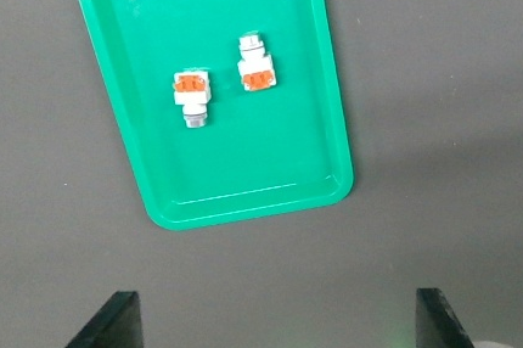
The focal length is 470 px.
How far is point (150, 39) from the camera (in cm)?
55.5
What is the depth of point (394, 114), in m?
0.586
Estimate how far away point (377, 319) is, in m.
0.680
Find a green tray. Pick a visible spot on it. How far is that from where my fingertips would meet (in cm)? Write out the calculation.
Where the fingertips would meet: at (280, 321), depth ~ 16.4 cm
Green tray: at (169, 9), depth ~ 54.5 cm
Ahead = object depth - fingertip depth = 54.5 - 16.4 = 38.1 cm
Right of the fingertips ~ -15.3 cm
Down from the fingertips ~ -21.7 cm
Total distance = sqrt(ahead**2 + right**2 + down**2) = sqrt(38.1**2 + (-15.3)**2 + (-21.7)**2) = 46.4 cm
